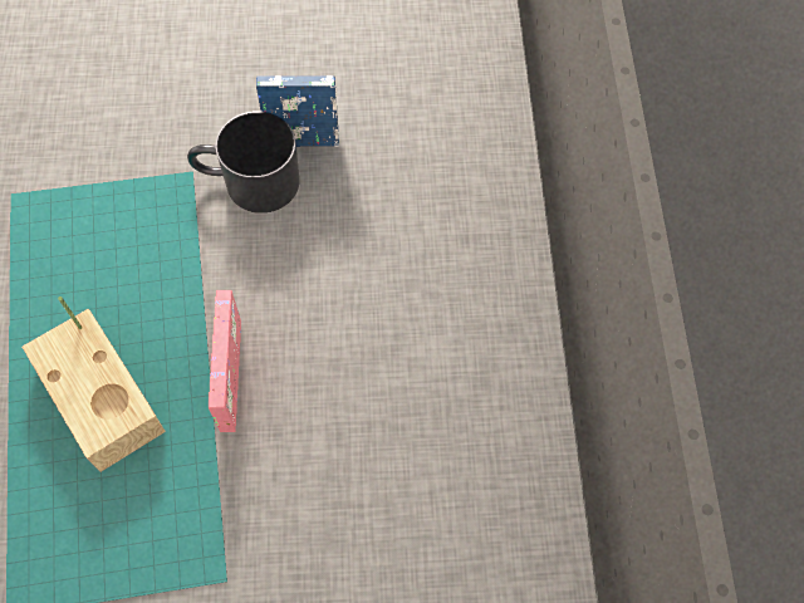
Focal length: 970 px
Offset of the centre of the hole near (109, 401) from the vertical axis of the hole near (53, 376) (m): 0.062 meters
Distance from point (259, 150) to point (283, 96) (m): 0.097 meters
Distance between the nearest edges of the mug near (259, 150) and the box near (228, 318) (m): 0.131 meters
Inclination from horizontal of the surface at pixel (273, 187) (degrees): 89 deg
